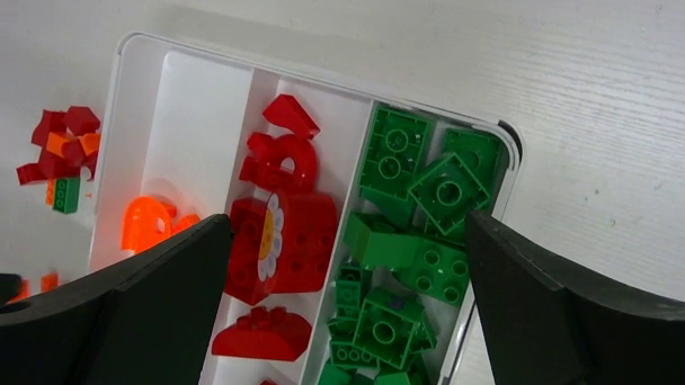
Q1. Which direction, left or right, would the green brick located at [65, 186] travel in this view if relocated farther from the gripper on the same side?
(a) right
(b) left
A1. b

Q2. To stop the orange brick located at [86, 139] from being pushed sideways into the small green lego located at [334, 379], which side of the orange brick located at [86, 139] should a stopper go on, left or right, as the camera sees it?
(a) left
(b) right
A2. b

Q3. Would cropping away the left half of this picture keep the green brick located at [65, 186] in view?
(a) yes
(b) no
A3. b

